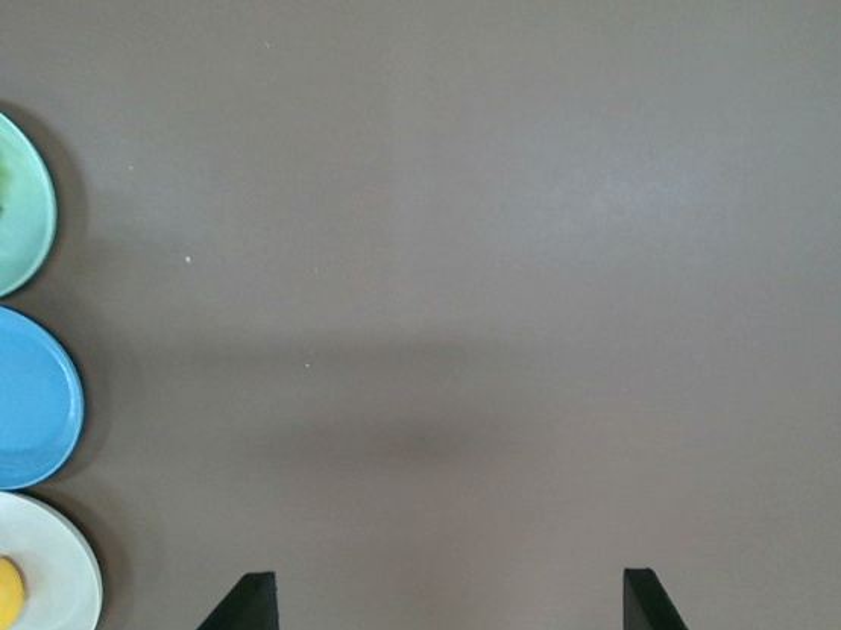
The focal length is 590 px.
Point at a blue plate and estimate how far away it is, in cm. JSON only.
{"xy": [41, 398], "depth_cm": 60.6}
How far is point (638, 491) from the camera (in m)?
0.612
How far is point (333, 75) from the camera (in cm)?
54.9
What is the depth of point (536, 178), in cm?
55.9
